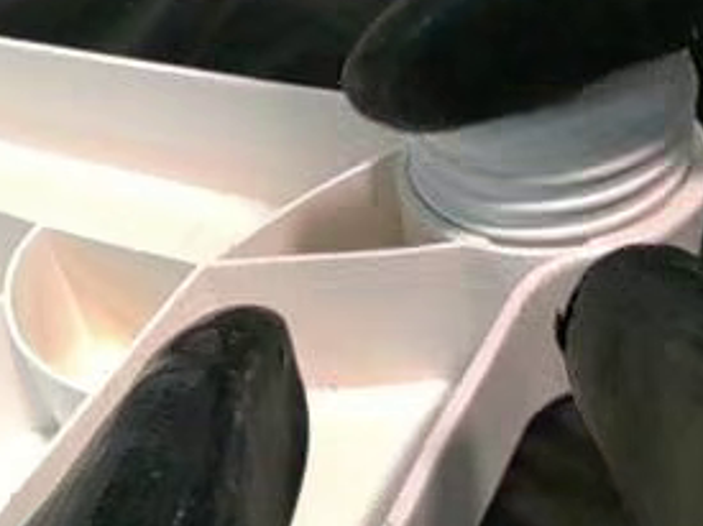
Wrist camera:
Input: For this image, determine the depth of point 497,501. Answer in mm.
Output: 158 mm
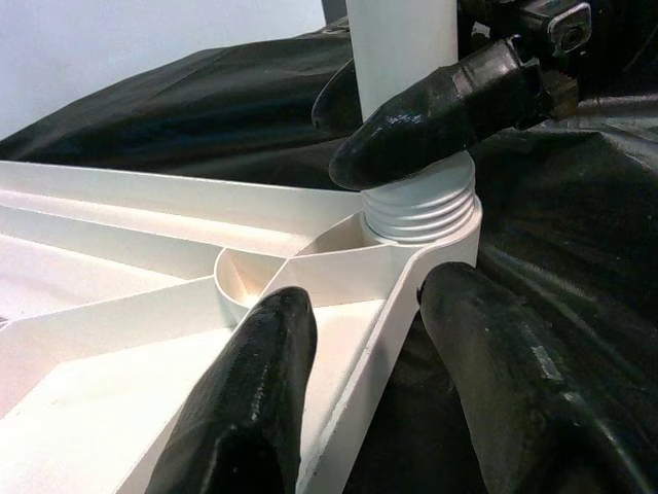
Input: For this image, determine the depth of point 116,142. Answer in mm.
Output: 368 mm
